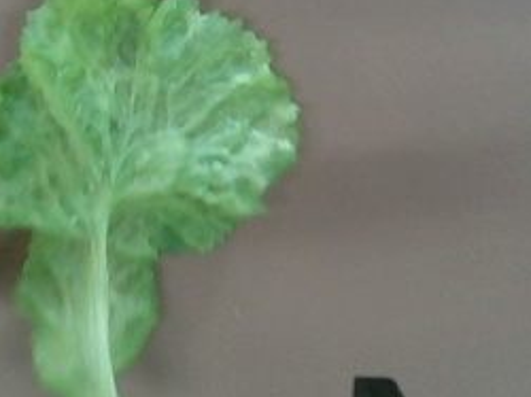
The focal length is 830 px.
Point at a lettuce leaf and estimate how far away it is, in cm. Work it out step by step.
Location: (141, 119)
Edges: (25, 315), (205, 14)
Size in pixels = sqrt((205 - 25)**2 + (315 - 14)**2) = 351 px
True size ~ 13.5 cm
Depth = focal length * true size / size in pixels = 830 * 13.5 / 351 = 31.9 cm
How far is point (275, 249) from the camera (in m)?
0.336
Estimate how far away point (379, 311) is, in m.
0.344
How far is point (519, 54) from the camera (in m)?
0.314
